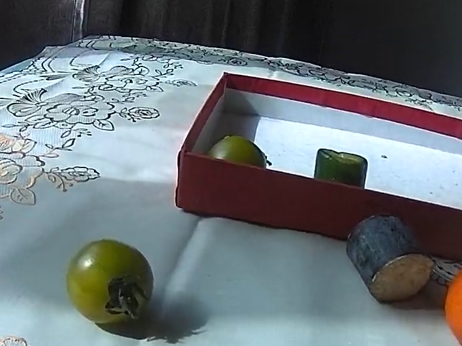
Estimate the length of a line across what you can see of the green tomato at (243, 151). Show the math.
True span ≈ 3.0 cm
Edges: (214, 144), (265, 157)
Apparent span = √((265 − 214)² + (157 − 144)²) = 53 px
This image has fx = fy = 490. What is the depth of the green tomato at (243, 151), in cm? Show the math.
Distance from the camera = focal length × true span / apparent span = 490 × 3.0 / 53 = 27.7 cm
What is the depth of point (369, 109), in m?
0.412
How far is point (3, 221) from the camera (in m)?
0.228
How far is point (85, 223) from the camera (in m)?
0.240
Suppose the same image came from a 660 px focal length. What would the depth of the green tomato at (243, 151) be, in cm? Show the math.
Distance from the camera = focal length × true span / apparent span = 660 × 3.0 / 53 = 37.4 cm
